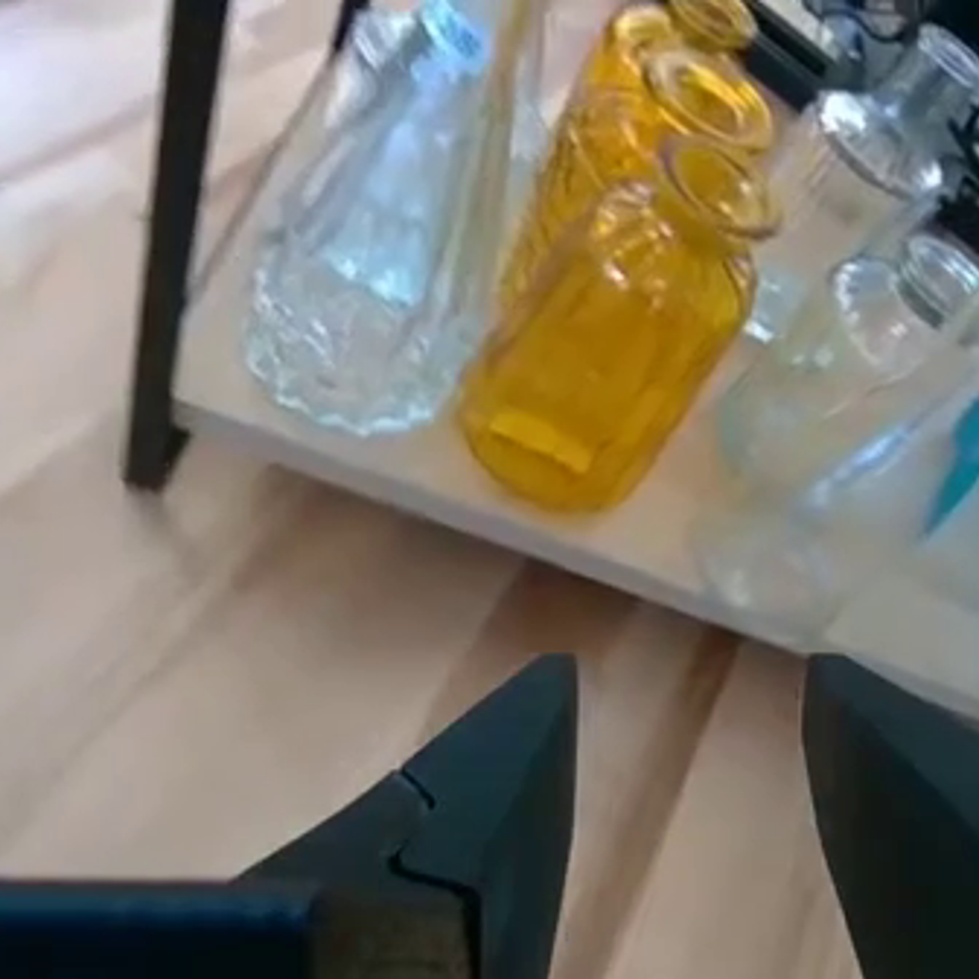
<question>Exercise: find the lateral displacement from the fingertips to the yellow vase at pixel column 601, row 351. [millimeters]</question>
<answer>left by 15</answer>
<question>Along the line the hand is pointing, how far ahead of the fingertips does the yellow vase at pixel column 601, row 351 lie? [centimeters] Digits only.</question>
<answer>16.8</answer>
